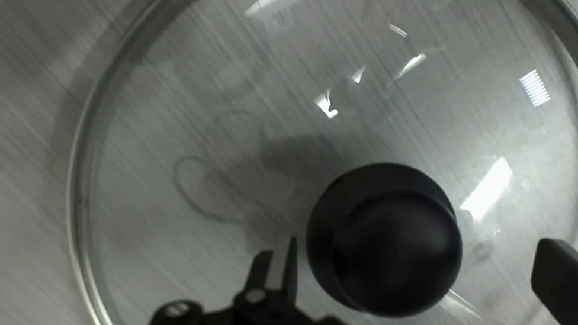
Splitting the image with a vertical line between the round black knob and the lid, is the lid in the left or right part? left
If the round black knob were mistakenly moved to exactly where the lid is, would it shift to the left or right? left
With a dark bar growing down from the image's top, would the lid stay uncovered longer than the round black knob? no
